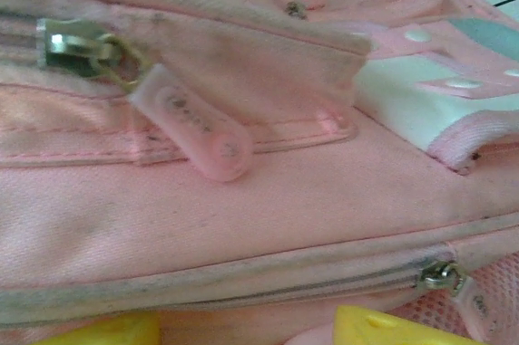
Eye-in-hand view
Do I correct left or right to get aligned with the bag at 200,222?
Left.
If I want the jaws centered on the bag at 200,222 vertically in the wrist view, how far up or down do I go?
3.0 cm up.
